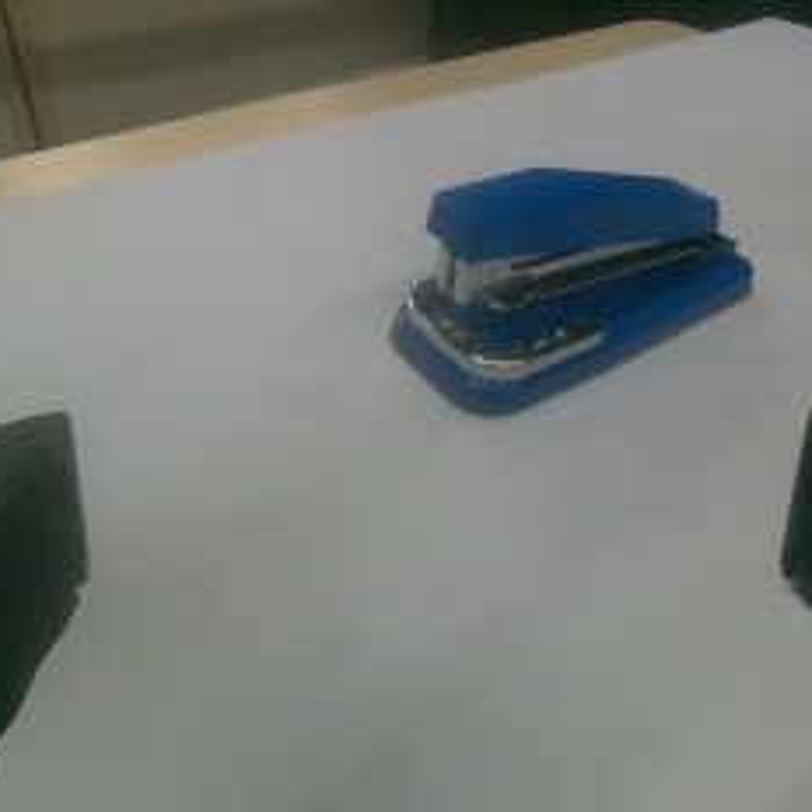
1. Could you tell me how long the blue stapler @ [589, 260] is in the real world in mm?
113 millimetres
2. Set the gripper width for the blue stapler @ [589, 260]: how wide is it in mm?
67 millimetres
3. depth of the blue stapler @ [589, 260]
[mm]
246 millimetres
